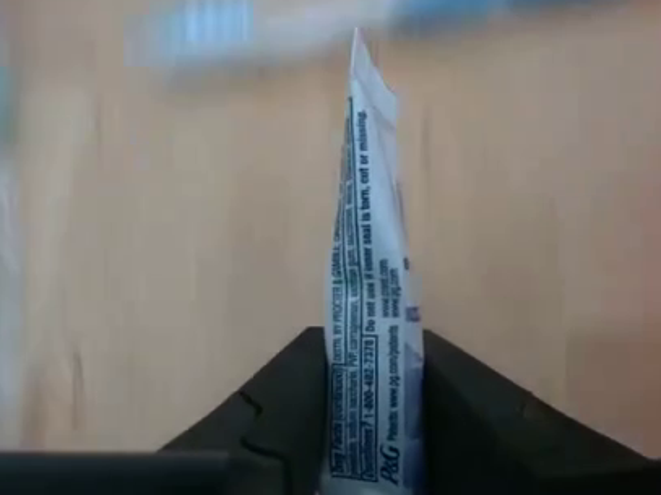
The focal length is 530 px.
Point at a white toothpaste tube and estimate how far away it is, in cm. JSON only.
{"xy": [369, 271], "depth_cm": 8.9}
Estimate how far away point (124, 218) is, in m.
0.16
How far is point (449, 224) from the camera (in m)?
0.14
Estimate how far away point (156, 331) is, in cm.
14.3
